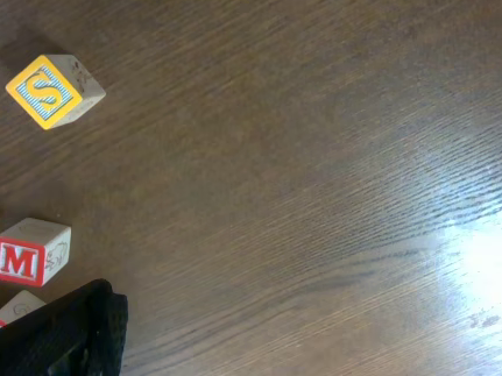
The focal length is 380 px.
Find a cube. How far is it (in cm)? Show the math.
Pixel: (55, 89)
Edge pixels: (28, 113), (83, 66)
Span in pixels = sqrt((83 - 28)^2 + (113 - 66)^2) = 72 px
True span: about 4.0 cm
Depth = focal length * true span / span in pixels = 380 * 4.0 / 72 = 21.1 cm
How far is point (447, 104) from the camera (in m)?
0.249
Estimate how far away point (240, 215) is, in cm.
26.5
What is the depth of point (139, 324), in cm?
28.6
